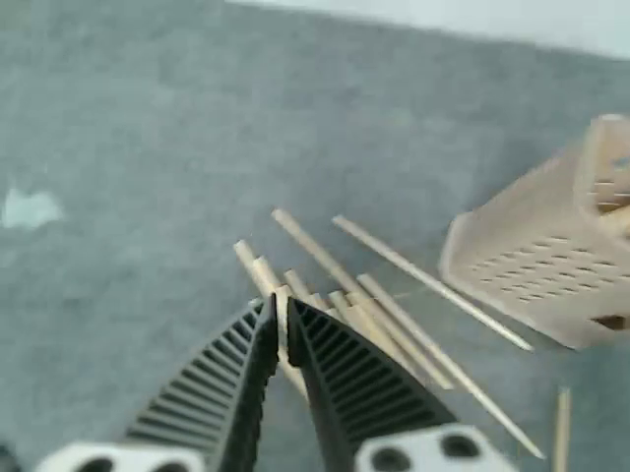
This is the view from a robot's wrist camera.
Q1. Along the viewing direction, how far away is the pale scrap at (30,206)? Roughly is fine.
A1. Roughly 28 centimeters from the viewpoint.

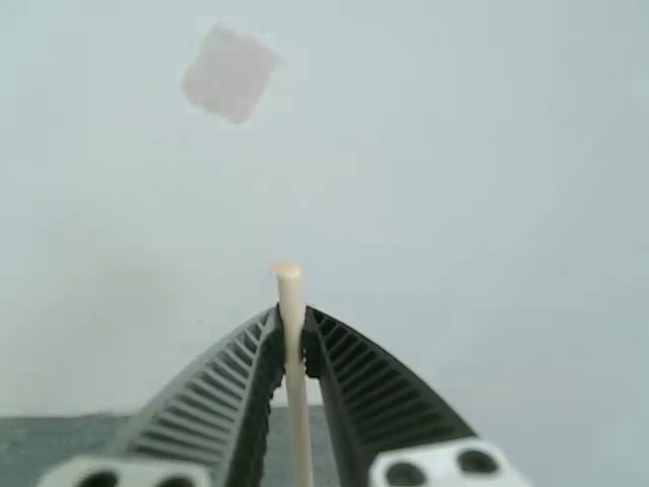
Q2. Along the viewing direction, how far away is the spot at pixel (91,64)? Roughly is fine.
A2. Roughly 27 centimeters from the viewpoint.

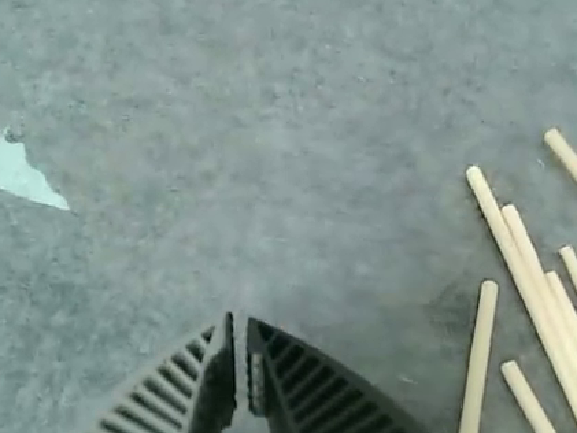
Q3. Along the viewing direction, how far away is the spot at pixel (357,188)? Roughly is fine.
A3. Roughly 19 centimeters from the viewpoint.

